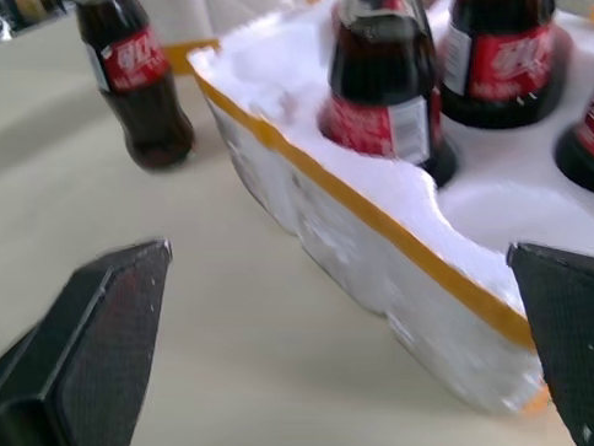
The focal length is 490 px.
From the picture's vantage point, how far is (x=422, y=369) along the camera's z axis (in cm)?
24.1

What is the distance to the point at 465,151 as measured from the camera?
0.244m

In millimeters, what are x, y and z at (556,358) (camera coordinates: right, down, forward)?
(46, 24, 87)

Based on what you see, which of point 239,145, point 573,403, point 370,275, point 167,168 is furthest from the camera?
point 167,168

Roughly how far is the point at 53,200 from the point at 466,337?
32.4cm

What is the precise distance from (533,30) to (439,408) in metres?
0.179

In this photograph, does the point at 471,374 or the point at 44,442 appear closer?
the point at 44,442

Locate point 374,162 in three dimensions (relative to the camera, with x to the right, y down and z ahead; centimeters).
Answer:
(3.2, -2.5, 20.1)

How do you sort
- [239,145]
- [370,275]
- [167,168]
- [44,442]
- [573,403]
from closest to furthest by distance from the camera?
[44,442] < [573,403] < [370,275] < [239,145] < [167,168]

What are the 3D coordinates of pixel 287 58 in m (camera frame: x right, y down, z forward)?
(-0.006, -0.105, 0.307)

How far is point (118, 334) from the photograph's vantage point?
72 millimetres

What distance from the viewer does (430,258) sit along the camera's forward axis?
0.168 meters

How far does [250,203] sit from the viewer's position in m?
0.340

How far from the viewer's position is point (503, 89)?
0.785 ft

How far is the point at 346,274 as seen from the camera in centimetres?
25.7

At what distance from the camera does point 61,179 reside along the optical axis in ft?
1.275

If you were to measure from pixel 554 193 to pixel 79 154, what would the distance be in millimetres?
364

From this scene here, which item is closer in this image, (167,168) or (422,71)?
(422,71)

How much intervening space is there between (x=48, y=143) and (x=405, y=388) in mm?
378

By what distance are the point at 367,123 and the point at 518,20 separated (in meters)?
0.086

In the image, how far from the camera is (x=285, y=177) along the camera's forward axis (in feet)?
0.824

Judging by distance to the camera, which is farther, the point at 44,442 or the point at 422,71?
the point at 422,71

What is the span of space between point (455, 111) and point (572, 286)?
190mm
